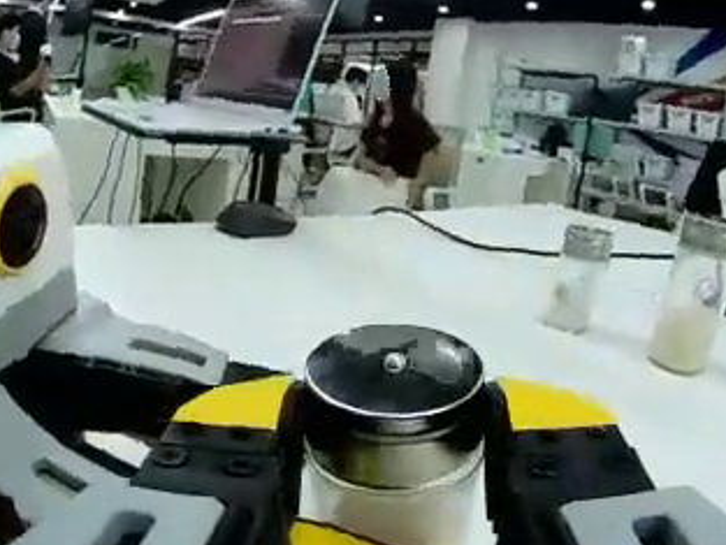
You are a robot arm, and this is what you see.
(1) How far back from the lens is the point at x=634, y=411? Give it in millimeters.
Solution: Roughly 275 mm
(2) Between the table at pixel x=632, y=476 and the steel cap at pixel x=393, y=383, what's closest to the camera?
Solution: The table
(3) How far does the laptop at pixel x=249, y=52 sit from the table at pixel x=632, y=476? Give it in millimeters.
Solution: Roughly 867 mm
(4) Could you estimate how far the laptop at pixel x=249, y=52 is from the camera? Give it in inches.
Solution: Roughly 30.9 in
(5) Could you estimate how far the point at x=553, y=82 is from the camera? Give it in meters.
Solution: Roughly 4.935 m
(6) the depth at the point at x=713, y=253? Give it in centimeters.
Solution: Roughly 29.2 cm
